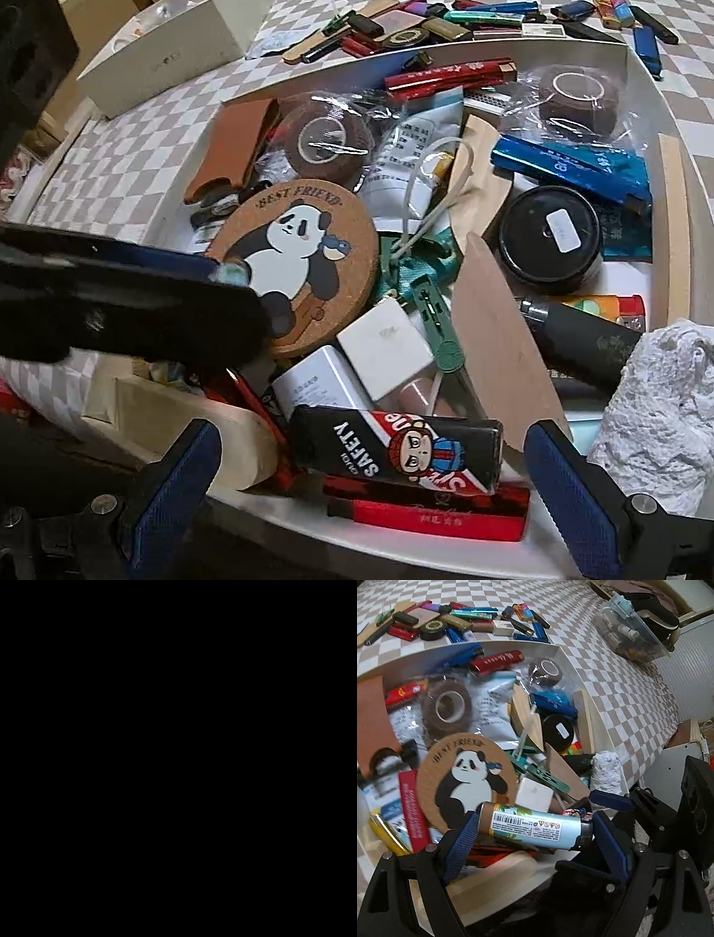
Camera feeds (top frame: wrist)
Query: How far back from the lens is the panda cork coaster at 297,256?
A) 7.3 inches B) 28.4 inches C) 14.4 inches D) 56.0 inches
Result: A)
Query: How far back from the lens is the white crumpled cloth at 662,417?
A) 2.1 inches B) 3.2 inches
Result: B)
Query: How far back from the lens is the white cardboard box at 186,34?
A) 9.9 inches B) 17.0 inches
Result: B)
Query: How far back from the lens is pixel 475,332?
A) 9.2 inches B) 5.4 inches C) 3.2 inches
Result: B)
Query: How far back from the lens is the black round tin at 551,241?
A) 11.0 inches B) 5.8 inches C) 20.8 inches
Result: B)
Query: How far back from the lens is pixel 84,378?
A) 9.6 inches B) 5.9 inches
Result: A)
